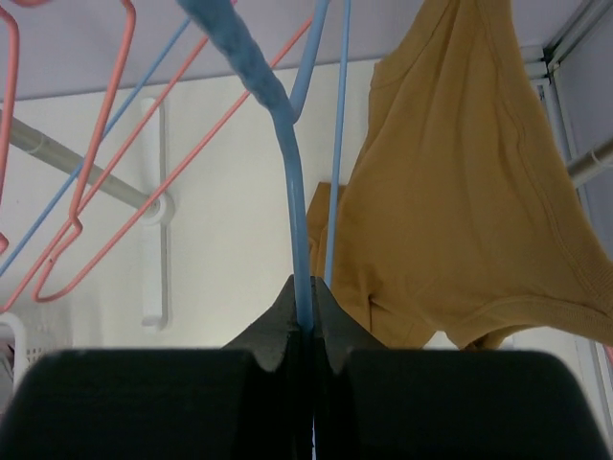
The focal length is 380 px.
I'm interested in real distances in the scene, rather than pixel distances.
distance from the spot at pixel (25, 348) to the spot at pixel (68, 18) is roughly 0.43 metres
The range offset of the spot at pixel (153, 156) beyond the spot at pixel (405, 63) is 0.27 metres.
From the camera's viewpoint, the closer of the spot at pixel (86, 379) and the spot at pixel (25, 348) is the spot at pixel (86, 379).
